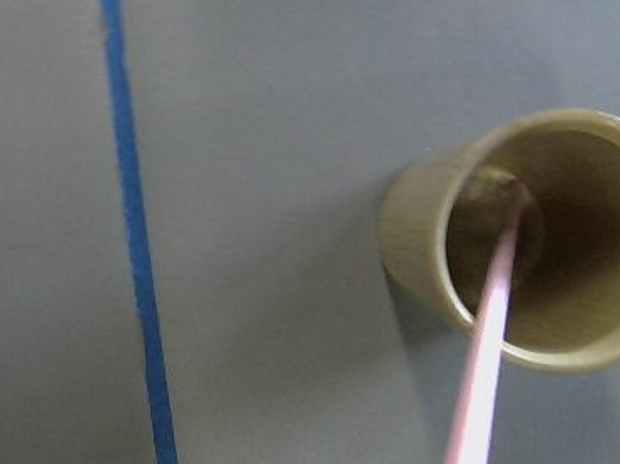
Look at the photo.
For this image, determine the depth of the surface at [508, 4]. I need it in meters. Approx. 0.379 m.
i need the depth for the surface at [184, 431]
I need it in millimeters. Approx. 372 mm.
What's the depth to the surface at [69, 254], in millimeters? Approx. 368 mm.
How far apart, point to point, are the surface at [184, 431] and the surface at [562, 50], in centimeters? Approx. 25.7 cm.
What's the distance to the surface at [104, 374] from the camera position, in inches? Approx. 14.5 in.
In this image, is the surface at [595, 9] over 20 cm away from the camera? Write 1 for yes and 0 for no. 1
